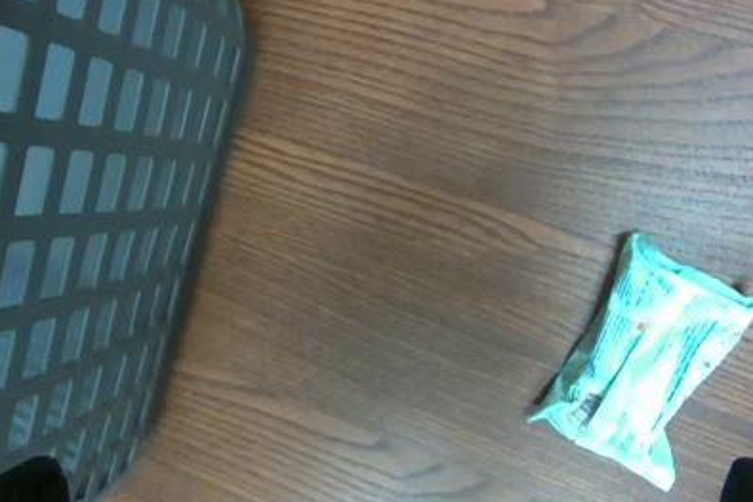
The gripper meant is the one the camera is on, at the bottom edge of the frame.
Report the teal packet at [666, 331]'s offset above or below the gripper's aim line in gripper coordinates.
Down by 10.6 centimetres

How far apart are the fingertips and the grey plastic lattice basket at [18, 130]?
18.4 centimetres

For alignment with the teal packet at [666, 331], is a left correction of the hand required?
No

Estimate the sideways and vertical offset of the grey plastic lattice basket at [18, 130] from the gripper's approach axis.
Left by 12.2 centimetres / up by 2.5 centimetres

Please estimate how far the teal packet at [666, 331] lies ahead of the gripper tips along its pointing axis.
22.3 centimetres

